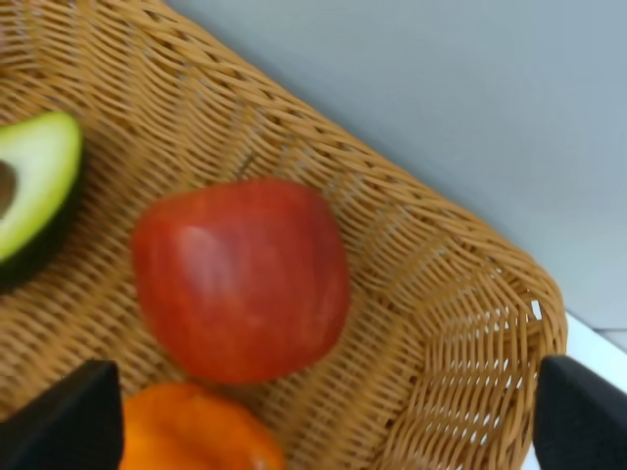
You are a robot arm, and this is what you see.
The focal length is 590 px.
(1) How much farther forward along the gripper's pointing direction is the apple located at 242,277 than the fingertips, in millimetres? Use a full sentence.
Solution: For the fingertips to be even with the apple located at 242,277, the arm must advance 71 mm.
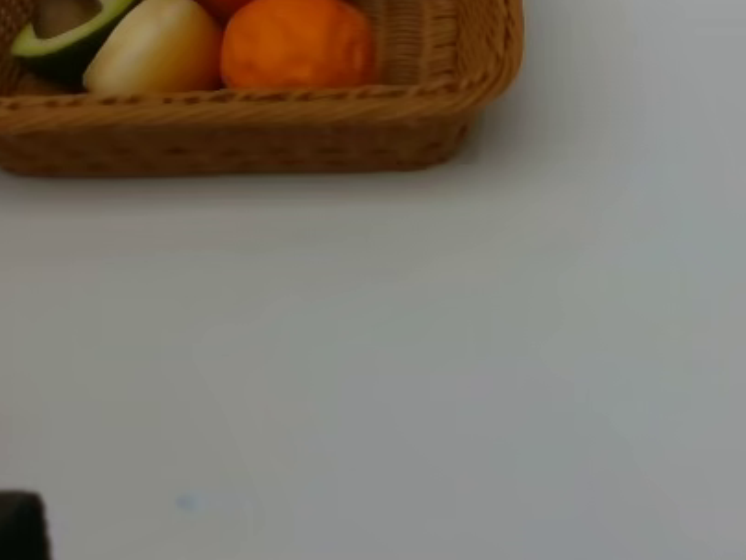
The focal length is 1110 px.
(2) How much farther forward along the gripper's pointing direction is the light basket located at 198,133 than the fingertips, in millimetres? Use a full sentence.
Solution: For the fingertips to be even with the light basket located at 198,133, the arm must advance 379 mm.
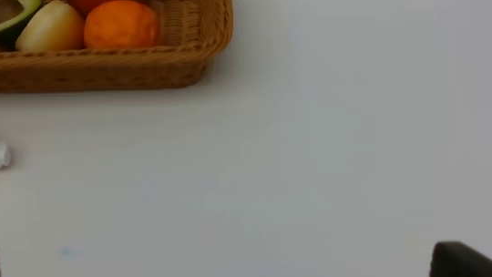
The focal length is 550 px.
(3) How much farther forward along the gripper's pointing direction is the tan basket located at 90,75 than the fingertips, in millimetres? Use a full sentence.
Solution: For the fingertips to be even with the tan basket located at 90,75, the arm must advance 385 mm.
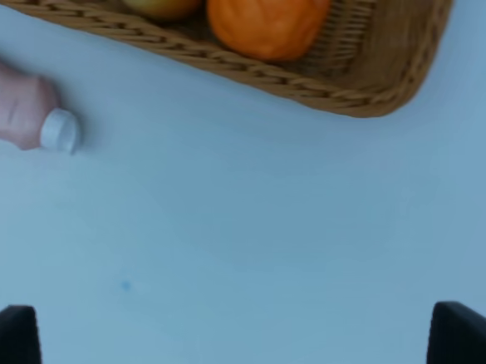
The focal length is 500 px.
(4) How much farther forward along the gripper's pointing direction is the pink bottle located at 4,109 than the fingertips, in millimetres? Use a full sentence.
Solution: For the fingertips to be even with the pink bottle located at 4,109, the arm must advance 229 mm.
